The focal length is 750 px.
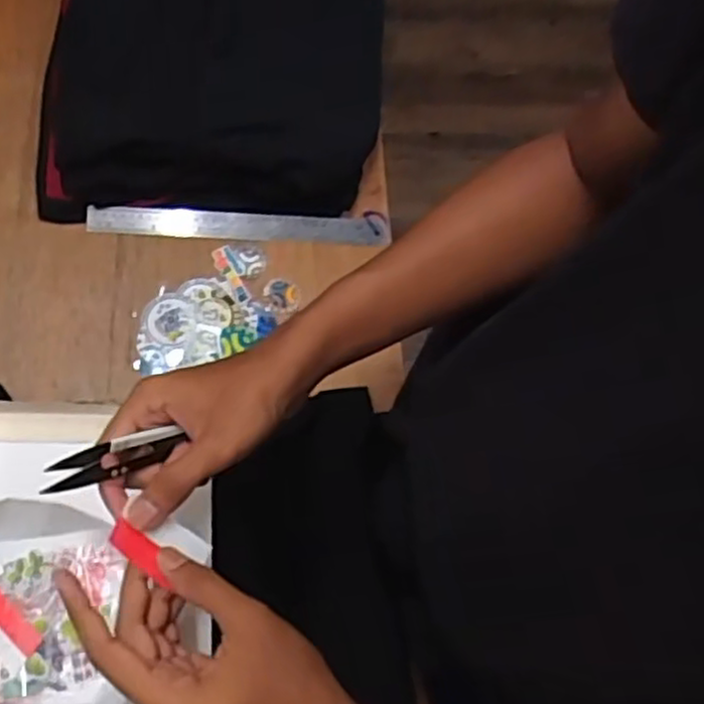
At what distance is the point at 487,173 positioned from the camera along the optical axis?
0.50 meters

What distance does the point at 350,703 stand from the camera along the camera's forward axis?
1.265 feet

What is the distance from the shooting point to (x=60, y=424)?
559 millimetres

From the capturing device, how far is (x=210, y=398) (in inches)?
16.74

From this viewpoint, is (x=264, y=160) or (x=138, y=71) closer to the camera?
(x=264, y=160)

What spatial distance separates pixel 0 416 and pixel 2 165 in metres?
0.36

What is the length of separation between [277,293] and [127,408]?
0.39 metres

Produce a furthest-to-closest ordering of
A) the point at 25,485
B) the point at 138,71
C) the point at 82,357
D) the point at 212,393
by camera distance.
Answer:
the point at 138,71 > the point at 82,357 > the point at 25,485 > the point at 212,393

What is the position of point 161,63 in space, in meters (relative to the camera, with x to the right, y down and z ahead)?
(-0.266, -0.400, 0.989)

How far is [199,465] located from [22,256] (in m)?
0.48

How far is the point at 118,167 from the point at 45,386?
0.788ft

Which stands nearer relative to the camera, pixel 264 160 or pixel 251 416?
pixel 251 416

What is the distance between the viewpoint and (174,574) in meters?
0.40

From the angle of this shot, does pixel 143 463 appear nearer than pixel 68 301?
Yes

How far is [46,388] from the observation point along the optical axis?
727mm

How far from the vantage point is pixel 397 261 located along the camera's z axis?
481mm

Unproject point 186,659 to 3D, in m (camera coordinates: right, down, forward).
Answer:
(-0.094, 0.170, 0.409)

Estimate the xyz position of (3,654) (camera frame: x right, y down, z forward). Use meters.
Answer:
(-0.244, 0.211, 0.488)

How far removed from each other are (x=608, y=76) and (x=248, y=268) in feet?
4.75

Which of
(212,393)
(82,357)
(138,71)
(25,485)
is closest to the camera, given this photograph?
(212,393)

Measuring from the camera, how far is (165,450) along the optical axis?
44.0 centimetres

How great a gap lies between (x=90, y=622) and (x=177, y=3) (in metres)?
0.86

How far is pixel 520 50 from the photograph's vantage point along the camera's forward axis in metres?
1.93
